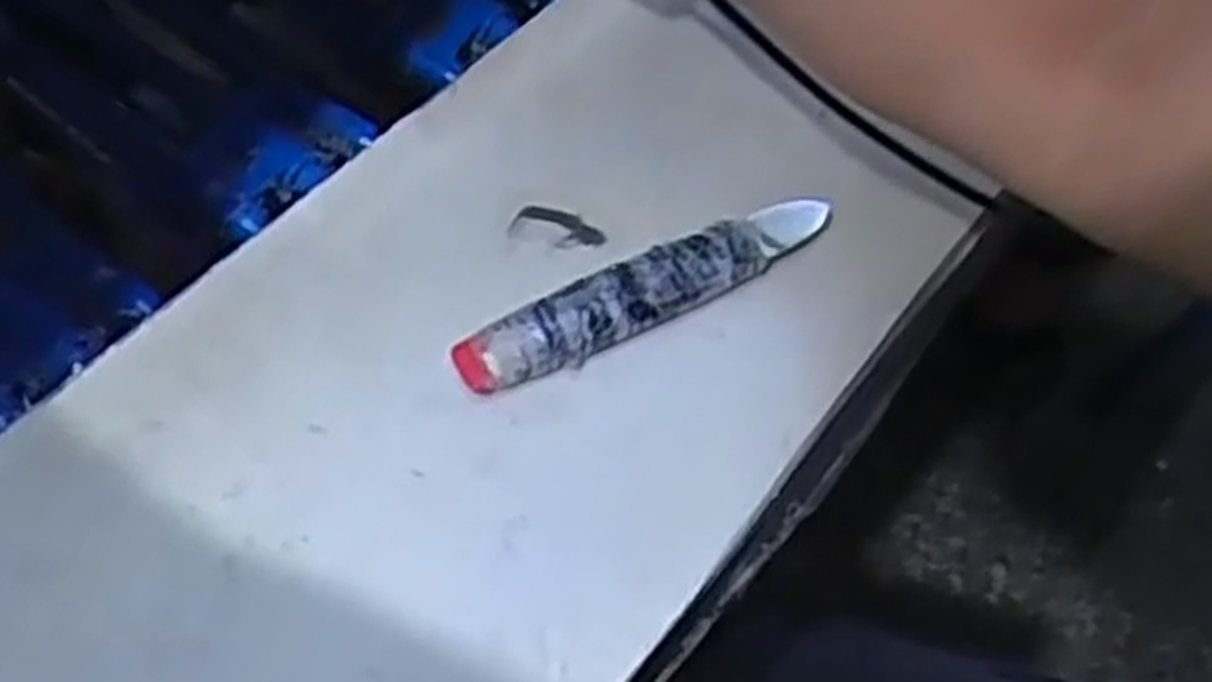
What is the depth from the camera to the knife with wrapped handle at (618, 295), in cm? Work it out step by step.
Edge pixels: (464, 382), (829, 201)
Actual span across the view ≈ 16.4 cm
Apparent span = sqrt((829 - 464)^2 + (382 - 201)^2) = 407 px
Focal length ≈ 1290 px
Distance = focal length * actual span / apparent span = 1290 * 16.4 / 407 = 52.0 cm
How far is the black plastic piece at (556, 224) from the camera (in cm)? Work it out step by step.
Edge pixels: (511, 218), (606, 240)
Actual span across the view ≈ 4.1 cm
Apparent span = sqrt((606 - 511)^2 + (240 - 218)^2) = 98 px
Distance = focal length * actual span / apparent span = 1290 * 4.1 / 98 = 54.0 cm
